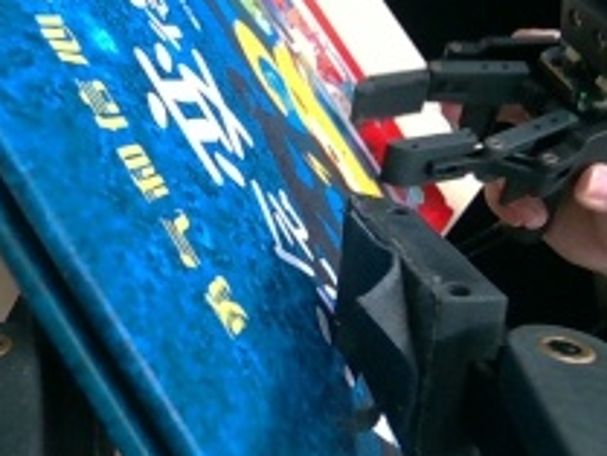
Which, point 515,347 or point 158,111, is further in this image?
point 158,111

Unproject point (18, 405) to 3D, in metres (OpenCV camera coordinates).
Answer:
(-0.028, 0.017, 0.058)

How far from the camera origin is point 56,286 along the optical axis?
6.4 centimetres

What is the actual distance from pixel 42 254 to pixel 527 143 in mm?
269

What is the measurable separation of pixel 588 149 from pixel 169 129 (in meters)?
0.25

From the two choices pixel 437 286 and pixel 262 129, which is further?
pixel 262 129

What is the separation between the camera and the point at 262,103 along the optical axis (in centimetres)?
18.4

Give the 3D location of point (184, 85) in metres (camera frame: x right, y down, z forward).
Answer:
(-0.024, -0.028, 0.123)

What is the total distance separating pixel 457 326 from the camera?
8.1 centimetres

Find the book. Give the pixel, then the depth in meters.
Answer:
(152,158), 0.088 meters

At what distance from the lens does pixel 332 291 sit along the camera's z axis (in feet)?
0.49

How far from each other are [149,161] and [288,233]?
5.6 cm

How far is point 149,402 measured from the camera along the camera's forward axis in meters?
0.06

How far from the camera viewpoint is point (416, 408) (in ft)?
0.28

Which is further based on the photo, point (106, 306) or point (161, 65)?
point (161, 65)

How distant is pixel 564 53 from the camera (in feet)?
1.09

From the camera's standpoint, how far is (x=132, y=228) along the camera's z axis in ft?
0.24
